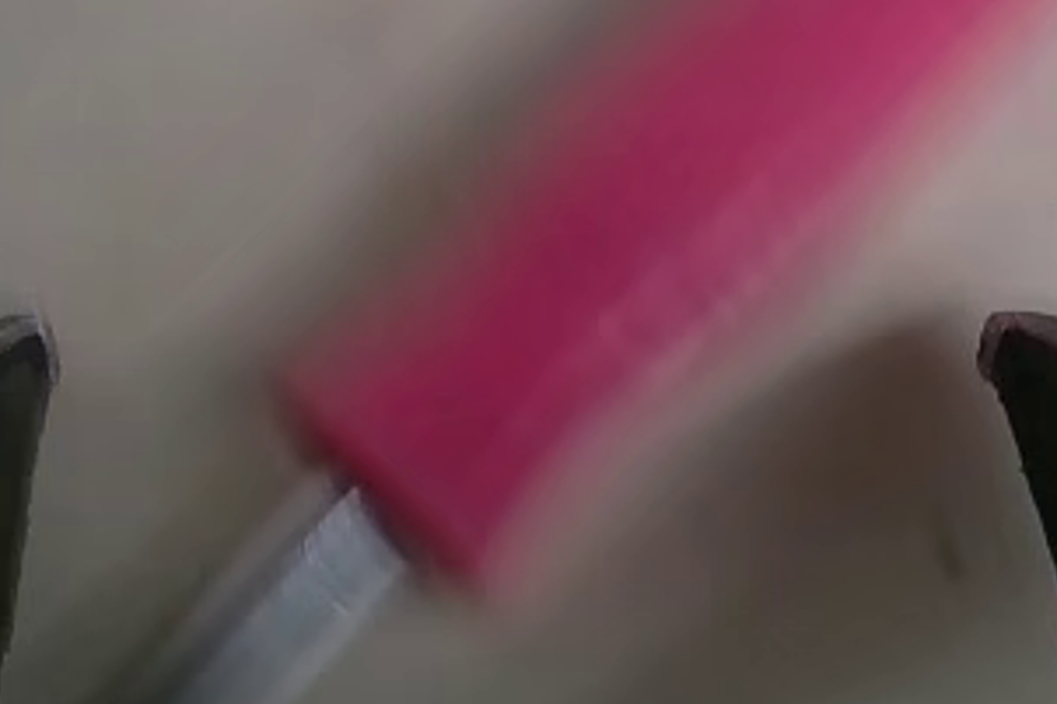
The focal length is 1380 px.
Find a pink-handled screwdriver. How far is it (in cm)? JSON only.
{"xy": [673, 201], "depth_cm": 9.2}
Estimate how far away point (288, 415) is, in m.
0.098
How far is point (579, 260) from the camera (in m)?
0.090
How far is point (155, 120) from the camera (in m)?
0.112
